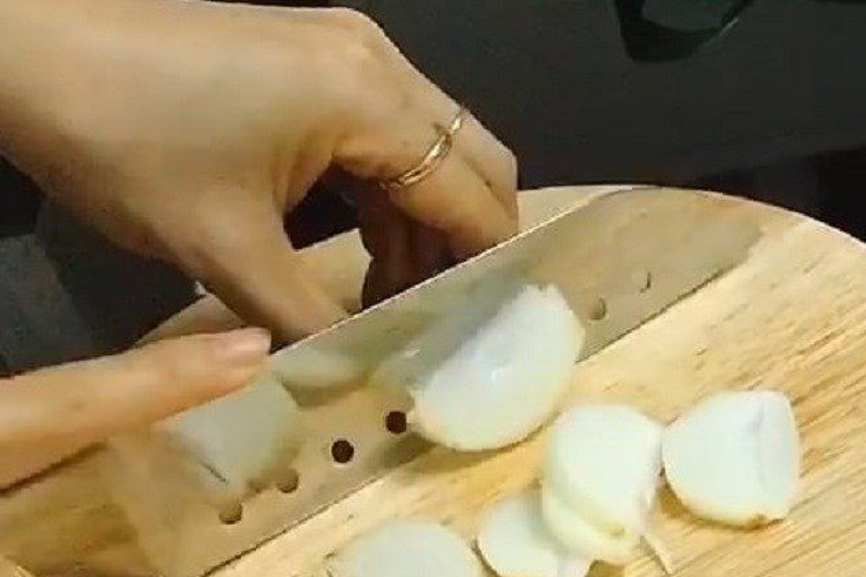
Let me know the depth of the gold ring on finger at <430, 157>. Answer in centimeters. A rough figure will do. 66 centimeters
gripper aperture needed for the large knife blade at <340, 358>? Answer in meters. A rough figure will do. 0.04 meters
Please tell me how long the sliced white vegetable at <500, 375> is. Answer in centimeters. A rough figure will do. 5 centimeters
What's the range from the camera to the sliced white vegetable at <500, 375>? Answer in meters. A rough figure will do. 0.66 meters
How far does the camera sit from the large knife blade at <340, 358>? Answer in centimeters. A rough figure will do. 63 centimeters
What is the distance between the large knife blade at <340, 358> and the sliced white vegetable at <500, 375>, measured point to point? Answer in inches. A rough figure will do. 2 inches
